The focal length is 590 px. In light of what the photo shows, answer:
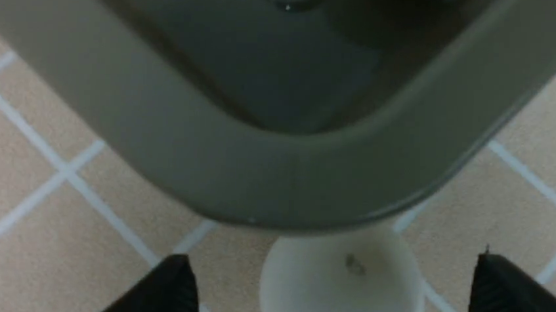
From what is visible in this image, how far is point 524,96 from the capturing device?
3.51 inches

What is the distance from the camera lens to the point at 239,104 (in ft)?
0.611

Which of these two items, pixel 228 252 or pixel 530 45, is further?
pixel 228 252

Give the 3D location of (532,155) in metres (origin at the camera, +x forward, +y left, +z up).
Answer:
(0.180, -0.080, 0.000)

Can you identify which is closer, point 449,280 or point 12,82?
point 449,280

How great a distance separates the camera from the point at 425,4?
197 mm

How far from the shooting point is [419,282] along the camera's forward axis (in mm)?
141

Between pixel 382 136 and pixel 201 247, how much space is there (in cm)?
9.8

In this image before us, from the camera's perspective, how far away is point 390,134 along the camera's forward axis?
0.285 ft

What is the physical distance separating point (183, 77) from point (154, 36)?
0.105 meters

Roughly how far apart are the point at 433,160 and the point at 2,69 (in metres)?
0.153

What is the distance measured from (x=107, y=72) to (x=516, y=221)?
0.131 m

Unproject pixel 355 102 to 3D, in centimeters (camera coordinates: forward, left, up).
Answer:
(18.4, -2.4, 1.7)

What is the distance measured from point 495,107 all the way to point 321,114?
3.91 inches

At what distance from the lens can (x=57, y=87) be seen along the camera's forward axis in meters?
0.092

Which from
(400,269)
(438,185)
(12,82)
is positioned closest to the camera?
(438,185)

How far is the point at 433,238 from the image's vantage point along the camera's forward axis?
17.3cm

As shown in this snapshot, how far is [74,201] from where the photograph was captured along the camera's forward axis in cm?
17.8

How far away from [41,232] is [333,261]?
9.0cm

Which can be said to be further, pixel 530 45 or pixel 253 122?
pixel 253 122

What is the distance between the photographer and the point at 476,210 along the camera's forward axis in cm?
17.5

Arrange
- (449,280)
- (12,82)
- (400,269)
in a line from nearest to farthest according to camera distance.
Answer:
(400,269) < (449,280) < (12,82)

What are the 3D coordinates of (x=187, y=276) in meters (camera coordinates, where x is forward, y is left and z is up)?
(0.107, 0.016, -0.021)
